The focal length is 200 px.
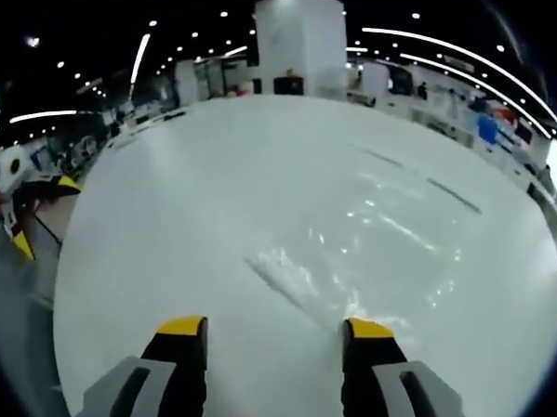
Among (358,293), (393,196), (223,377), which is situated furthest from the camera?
(393,196)

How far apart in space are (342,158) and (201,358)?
33.6cm

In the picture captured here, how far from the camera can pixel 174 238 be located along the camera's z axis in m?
0.190

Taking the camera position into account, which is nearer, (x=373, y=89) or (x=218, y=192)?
(x=218, y=192)

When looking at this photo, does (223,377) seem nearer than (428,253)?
Yes

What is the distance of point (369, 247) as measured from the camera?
17.1 cm

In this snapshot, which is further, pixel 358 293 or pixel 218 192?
pixel 218 192

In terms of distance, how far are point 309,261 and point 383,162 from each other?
0.262m

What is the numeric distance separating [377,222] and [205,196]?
21.2 centimetres

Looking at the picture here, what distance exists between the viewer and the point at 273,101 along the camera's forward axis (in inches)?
35.91

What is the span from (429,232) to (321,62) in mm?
2773

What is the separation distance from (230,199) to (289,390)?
21.2cm

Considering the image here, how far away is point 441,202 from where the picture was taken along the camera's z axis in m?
0.223

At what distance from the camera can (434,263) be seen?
5.78 inches

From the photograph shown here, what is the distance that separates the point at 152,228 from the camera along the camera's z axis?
0.205 m

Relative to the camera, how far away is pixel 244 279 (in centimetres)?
15.1

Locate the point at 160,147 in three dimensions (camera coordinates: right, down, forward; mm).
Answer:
(-330, -180, 465)

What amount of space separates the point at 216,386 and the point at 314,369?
66 millimetres

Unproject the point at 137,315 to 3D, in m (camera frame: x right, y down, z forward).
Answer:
(-0.122, 0.089, 0.118)

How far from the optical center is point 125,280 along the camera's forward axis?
0.144 m

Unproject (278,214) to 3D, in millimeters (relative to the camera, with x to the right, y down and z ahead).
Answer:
(0, 6, 213)

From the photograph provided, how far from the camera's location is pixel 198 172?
307 millimetres

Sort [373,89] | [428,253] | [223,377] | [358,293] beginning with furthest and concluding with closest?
[373,89]
[428,253]
[358,293]
[223,377]
